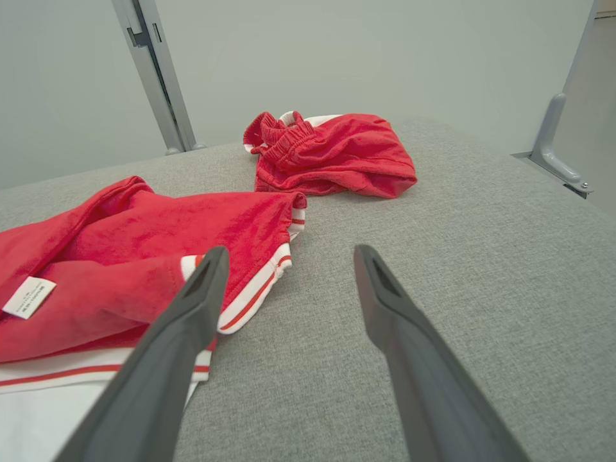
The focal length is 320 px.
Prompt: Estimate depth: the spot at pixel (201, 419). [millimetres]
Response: Looks like 163 millimetres.

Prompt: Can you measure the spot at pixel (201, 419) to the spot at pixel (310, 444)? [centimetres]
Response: Looks like 5.9 centimetres.

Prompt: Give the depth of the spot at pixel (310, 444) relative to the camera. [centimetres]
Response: 15.5 centimetres or so.

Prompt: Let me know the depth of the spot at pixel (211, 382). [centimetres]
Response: It's 17.6 centimetres away.

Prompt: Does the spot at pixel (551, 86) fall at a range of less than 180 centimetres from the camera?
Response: yes

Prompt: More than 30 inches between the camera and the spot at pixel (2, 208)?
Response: no

